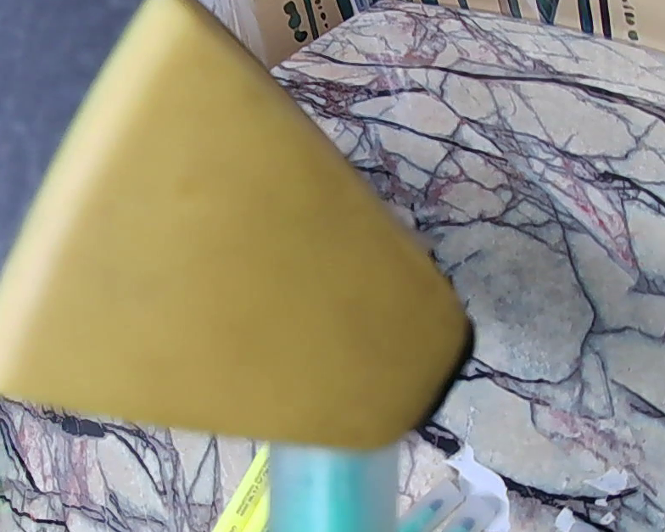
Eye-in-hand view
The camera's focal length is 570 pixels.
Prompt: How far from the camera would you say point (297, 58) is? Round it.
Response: 66 centimetres

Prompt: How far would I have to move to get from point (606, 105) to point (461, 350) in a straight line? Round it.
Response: 46 centimetres

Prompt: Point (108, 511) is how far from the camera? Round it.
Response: 32 centimetres

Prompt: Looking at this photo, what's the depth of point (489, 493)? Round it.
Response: 26 centimetres

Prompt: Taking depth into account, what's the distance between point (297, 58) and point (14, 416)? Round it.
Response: 50 centimetres

